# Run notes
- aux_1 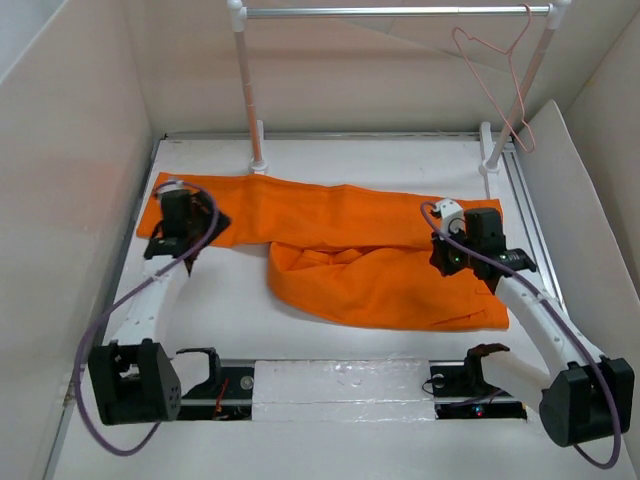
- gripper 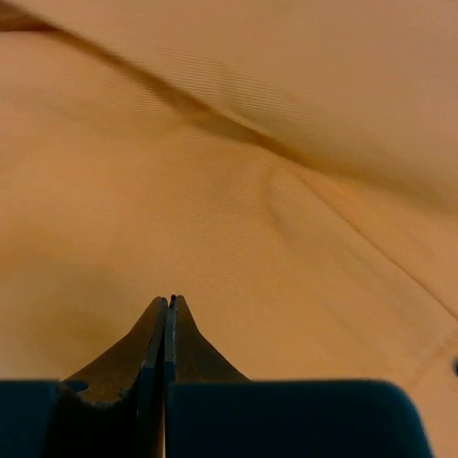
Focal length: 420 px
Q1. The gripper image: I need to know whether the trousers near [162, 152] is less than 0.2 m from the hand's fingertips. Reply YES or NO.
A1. YES

